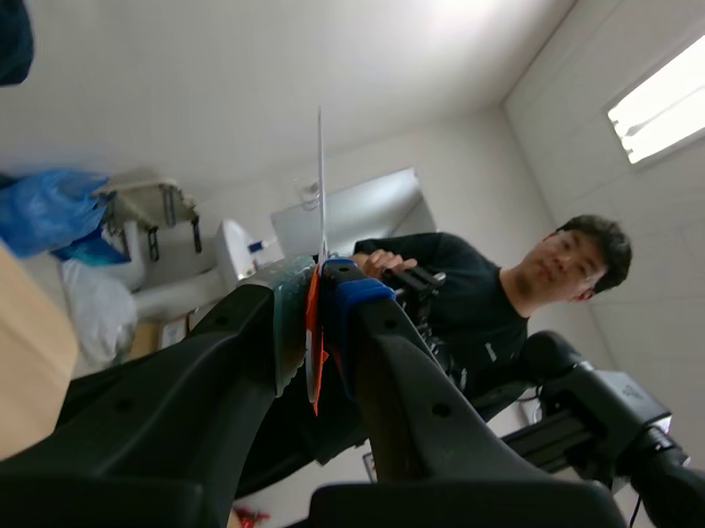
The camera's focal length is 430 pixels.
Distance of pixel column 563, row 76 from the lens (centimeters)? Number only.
199.3
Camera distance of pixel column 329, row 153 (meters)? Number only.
2.416
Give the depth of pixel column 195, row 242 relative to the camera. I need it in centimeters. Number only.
233.8
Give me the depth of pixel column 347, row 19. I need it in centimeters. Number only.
142.2
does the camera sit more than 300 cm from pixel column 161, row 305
no
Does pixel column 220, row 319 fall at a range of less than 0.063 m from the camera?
no
